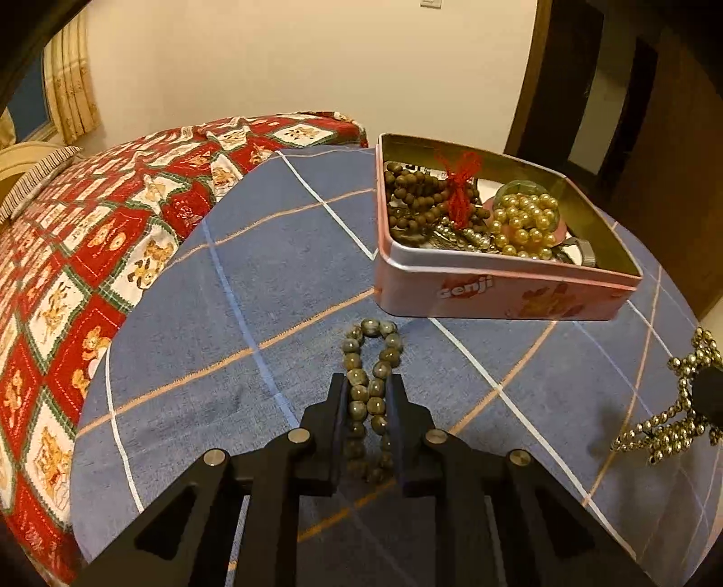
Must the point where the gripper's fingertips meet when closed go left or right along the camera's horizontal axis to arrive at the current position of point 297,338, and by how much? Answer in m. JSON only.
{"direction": "left", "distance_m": 0.034}

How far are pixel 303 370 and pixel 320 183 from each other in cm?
16.7

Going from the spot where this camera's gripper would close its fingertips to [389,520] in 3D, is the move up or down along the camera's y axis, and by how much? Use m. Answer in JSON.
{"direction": "down", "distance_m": 0.053}

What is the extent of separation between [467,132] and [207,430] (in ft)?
4.592

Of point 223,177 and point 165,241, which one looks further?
point 223,177

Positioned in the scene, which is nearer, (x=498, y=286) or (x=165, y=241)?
(x=498, y=286)

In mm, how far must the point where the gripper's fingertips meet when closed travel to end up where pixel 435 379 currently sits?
35

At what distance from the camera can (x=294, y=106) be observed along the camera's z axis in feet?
3.635

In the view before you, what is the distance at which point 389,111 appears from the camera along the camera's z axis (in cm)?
105.7

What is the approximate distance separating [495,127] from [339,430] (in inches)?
54.74

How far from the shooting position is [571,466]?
3.89 inches

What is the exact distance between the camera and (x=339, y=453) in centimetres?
7.8

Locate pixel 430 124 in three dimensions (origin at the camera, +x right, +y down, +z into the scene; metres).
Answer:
(0.309, -0.870, 1.061)

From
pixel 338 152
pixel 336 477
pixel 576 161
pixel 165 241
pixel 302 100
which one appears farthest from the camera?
pixel 576 161

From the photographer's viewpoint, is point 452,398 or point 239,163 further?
point 239,163

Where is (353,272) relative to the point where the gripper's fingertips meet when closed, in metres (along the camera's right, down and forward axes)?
(-0.006, -0.058, 0.039)

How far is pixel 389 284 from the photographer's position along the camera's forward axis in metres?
0.136

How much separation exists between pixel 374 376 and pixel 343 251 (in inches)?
3.41

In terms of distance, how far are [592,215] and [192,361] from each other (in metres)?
0.322

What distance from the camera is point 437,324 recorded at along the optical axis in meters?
0.150

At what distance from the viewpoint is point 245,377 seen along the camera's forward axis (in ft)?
0.405

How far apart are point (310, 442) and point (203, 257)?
0.490 feet

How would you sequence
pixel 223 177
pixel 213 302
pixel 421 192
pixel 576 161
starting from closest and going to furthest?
1. pixel 213 302
2. pixel 421 192
3. pixel 223 177
4. pixel 576 161

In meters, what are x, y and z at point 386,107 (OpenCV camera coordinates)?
(0.102, -0.949, 1.041)

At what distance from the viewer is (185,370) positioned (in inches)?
4.65

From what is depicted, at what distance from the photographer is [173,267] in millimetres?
157

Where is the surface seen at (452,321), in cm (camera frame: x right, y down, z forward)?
(5.0, 0.6, 15.2)
